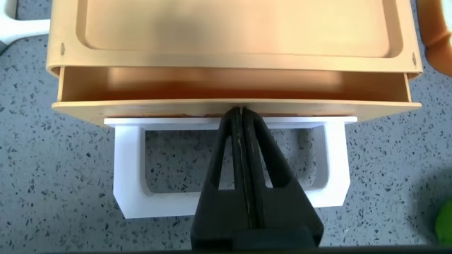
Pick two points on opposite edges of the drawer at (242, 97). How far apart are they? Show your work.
True size ≈ 17.7 cm
Endpoints: (58, 95), (410, 99)
Size in the image = √((410 − 58)² + (99 − 95)²) = 352 px
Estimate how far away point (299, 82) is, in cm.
14.6
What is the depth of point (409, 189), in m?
0.195
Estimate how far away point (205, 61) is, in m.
0.109
